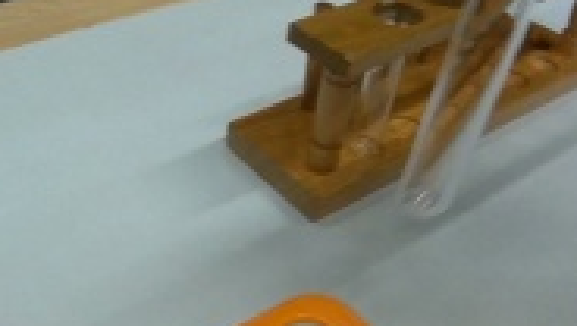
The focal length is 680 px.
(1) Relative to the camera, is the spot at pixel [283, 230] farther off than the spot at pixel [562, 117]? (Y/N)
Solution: N
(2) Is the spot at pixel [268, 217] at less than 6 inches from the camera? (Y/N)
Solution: N
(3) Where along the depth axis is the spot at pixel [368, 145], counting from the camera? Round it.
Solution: 13 inches
